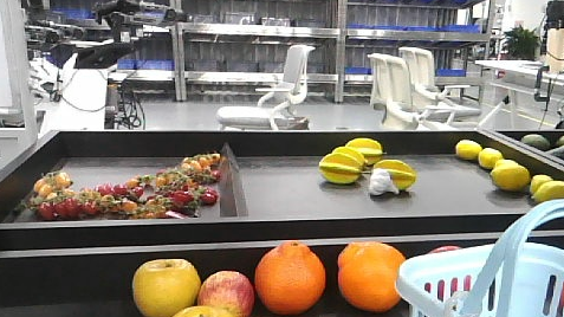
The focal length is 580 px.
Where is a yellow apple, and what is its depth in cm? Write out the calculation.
Position in the image: (164, 283)
Edges: (133, 290), (198, 290)
Size in pixels = 198 - 133 = 65 px
Physical size ≈ 7.7 cm
Depth = focal length × physical size / size in pixels = 580 × 7.7 / 65 = 68.7 cm
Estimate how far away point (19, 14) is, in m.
1.318
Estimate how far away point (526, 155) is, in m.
1.421
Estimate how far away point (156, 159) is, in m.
1.508
